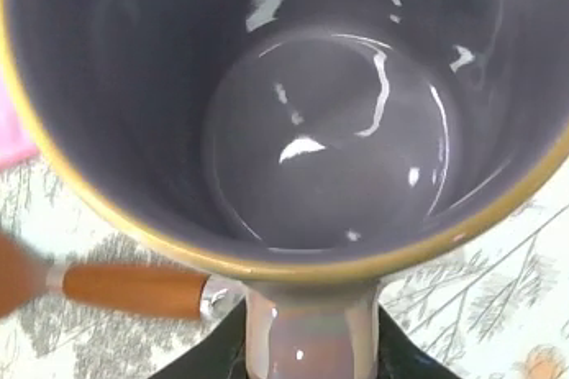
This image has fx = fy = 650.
In Hebrew reading order, which of the mug or the handle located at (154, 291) would be read last? the handle
Under the convention that brightness falls off with distance from the lens in a depth image, which object shows up more brightly, the mug or the handle? the mug
If a robot told to pick up whichever of the handle or the mug is on the right grabbed the wrong one, which did it grab? the handle
